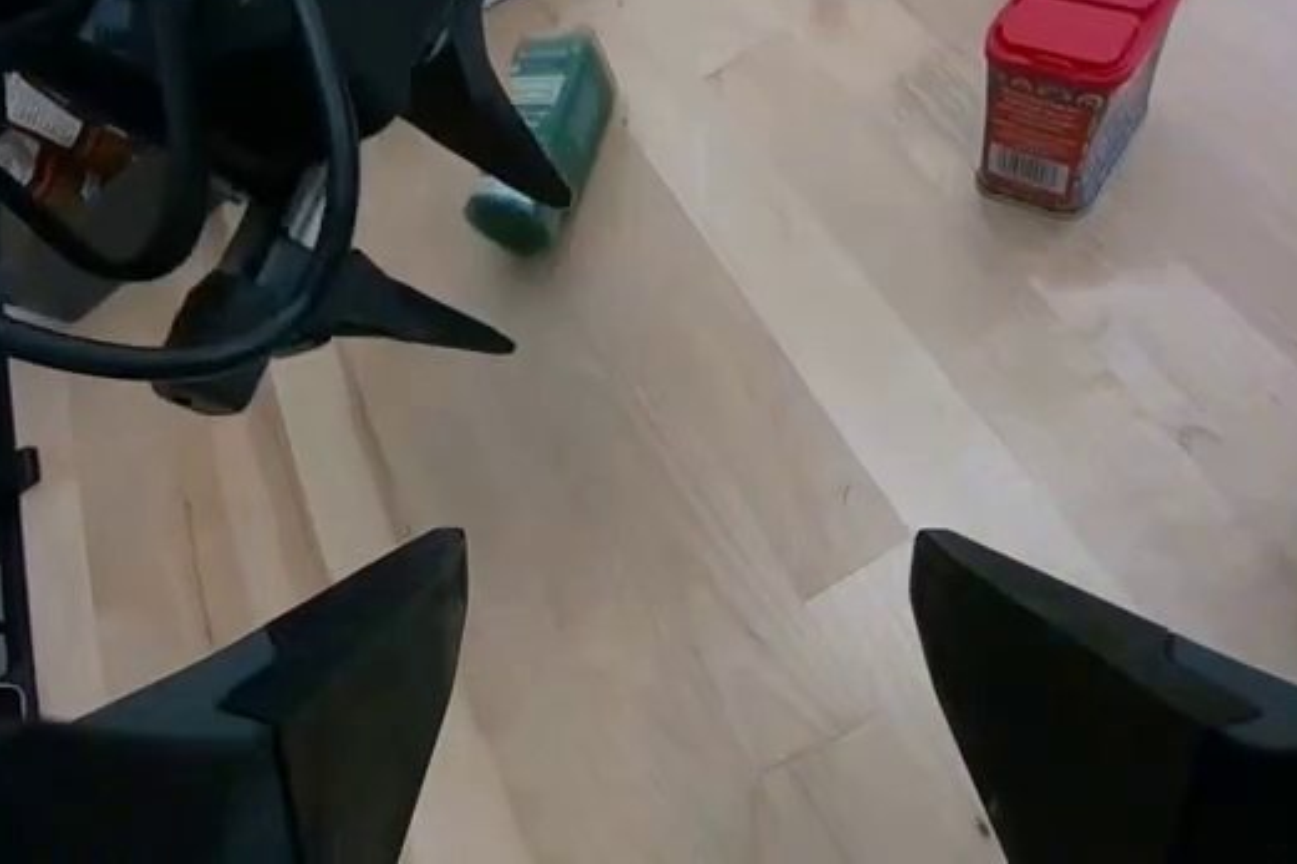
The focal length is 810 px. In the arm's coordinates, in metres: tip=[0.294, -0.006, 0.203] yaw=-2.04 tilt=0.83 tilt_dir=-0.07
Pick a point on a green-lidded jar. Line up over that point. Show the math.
Green-lidded jar: pixel (563, 88)
Spot straight below the gripper: (869, 676)
Gap right in the image ≈ -0.104 m
Gap up in the image ≈ 0.266 m
Image right, in the arm's axes = (cos(yaw), sin(yaw)) = (cos(-2.04), sin(-2.04)) = (-0.452, -0.892)
Image up, in the arm's axes = (-sin(yaw), cos(yaw)) = (0.892, -0.452)
Move = gap right × image right + gap up × image up = -0.104 × (-0.452, -0.892) + 0.266 × (0.892, -0.452) = (0.284, -0.027) m
Target = tip + move = (0.294, -0.006) + (0.284, -0.027) = (0.578, -0.033) m
Distance to move = √(0.284² + (-0.027)²) = 0.285 m
Already lined up (within 0.02 m)? 0.285 ≥ 0.02, so no
